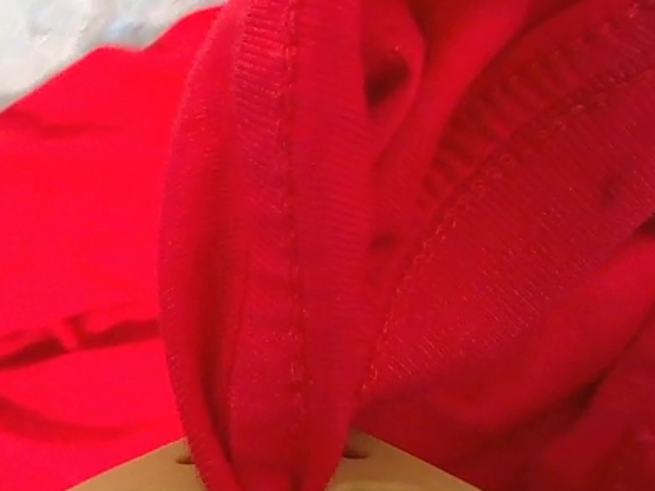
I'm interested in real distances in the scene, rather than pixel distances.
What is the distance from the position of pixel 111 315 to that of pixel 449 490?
0.187 m

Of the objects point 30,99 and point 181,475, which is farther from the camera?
point 30,99

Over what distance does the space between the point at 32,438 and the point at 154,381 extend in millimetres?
55

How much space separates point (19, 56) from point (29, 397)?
0.132 metres

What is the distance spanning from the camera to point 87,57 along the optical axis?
237 millimetres

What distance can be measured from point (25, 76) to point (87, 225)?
68mm

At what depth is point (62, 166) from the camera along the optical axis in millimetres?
233

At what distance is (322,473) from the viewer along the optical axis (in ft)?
0.233

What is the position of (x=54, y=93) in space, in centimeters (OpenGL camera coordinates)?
(-10.2, 5.7, -23.6)

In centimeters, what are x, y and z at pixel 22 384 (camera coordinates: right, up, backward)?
(-11.4, -5.2, -24.0)

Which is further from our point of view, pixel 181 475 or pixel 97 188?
pixel 97 188

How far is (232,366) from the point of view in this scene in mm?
69

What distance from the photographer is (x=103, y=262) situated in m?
0.234

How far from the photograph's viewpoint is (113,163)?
231 mm

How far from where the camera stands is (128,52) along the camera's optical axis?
236 millimetres

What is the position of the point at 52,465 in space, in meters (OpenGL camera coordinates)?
(-0.103, -0.082, -0.241)

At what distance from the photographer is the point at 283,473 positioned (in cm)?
7.0

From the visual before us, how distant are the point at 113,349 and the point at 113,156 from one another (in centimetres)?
7.1

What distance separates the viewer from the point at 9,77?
0.246 m

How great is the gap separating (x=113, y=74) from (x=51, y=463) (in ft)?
0.481
